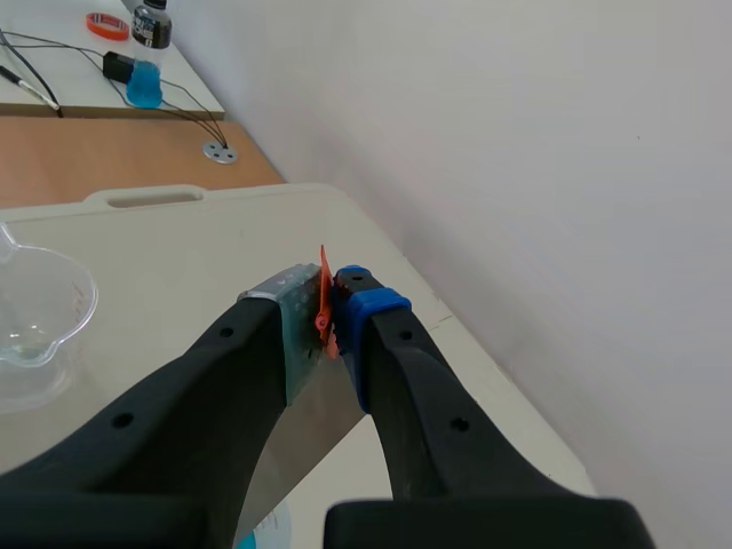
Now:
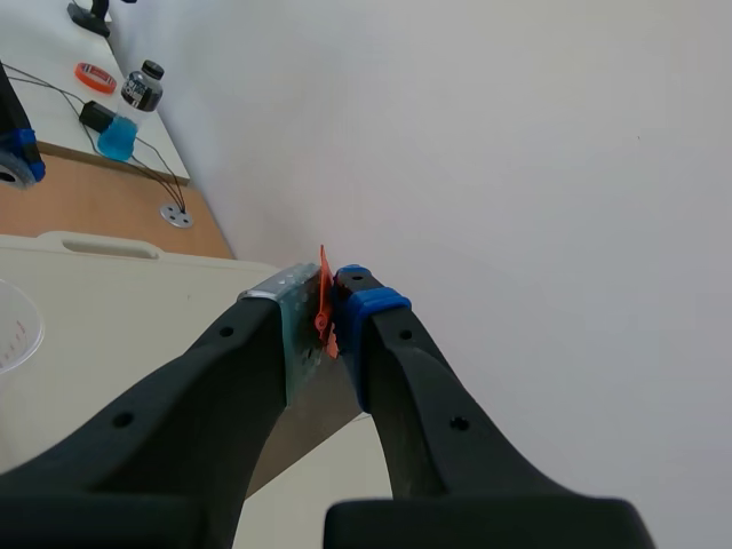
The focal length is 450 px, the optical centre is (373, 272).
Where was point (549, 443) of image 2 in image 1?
[648, 318]
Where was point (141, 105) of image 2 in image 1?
[155, 43]
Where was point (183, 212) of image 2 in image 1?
[226, 147]
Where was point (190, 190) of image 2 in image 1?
[227, 123]
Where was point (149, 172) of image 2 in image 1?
[183, 113]
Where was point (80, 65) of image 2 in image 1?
[89, 16]
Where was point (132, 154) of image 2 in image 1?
[162, 99]
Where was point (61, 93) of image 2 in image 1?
[78, 51]
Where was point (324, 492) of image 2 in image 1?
hidden
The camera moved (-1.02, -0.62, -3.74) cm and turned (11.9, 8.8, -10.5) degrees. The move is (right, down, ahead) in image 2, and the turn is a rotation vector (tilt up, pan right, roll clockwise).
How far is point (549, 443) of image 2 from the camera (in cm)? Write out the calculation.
In image 1: (648, 318)
Lens distortion: small
With the camera's turn undone = (648, 318) rotated by (-11.9, -8.8, 10.5) degrees = (552, 451)
Parallax in y = 451 - 443 = 8 px, too small to triangulate
Estimated depth: about 59.7 cm
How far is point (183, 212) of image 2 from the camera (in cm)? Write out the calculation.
In image 1: (226, 147)
Lens distortion: small
With the camera's turn undone = (226, 147) rotated by (-11.9, -8.8, 10.5) degrees = (171, 208)
Parallax in x = 171 - 183 = -12 px
Pixels from centre = 171 - 373 = -202 px
Depth = (focal length * move right - pixels from centre * move ahead) / parallax = (450 * (-1.02) - (-202) * (-3.74)) / (-12) = (-459 - 755.48) / (-12) = -1214.48 / (-12) = 101.2 cm
